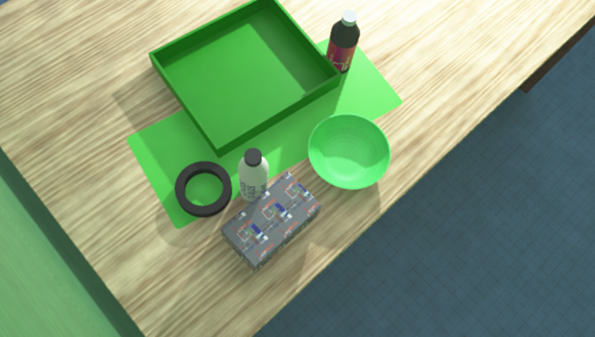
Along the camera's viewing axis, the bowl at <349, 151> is 99.1 cm out.
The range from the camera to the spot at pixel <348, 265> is 152.4 cm.
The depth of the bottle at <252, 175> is 81.1 cm.
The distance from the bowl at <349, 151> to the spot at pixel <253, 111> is 21.8 cm.
